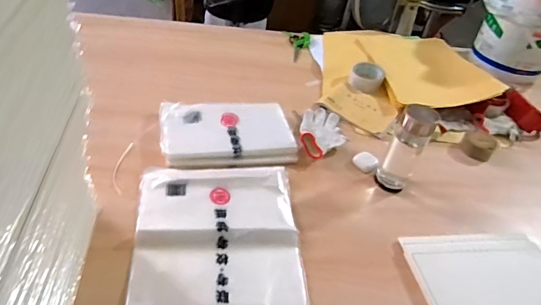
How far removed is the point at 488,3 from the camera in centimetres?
128.3

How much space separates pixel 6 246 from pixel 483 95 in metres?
1.119

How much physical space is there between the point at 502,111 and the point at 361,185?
19.50 inches

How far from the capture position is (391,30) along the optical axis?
5.020ft

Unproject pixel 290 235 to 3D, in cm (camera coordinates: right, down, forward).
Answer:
(3.3, 15.3, 75.8)

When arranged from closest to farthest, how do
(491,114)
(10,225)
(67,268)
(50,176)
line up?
1. (10,225)
2. (50,176)
3. (67,268)
4. (491,114)

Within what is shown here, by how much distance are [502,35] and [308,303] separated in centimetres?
104.5

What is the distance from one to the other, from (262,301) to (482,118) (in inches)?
30.56

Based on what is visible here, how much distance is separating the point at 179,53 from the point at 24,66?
848mm

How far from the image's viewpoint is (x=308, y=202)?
82.8 centimetres

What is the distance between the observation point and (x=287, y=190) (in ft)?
2.749

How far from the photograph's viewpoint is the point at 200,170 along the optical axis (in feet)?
2.743

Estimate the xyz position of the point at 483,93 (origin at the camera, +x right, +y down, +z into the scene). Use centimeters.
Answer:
(54.6, -15.6, 111.0)

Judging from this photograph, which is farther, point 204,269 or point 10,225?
point 204,269

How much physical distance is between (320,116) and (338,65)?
0.859 feet

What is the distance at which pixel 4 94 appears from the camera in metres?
0.294

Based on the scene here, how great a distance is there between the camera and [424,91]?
1160mm

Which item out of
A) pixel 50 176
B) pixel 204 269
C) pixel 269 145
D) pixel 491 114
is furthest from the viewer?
pixel 491 114

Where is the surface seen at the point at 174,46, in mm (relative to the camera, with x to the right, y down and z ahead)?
(-288, -314, 1163)

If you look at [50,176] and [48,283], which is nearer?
[50,176]

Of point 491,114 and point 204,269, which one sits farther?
point 491,114

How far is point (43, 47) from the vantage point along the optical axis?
366 mm

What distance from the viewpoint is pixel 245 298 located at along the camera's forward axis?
66.2cm
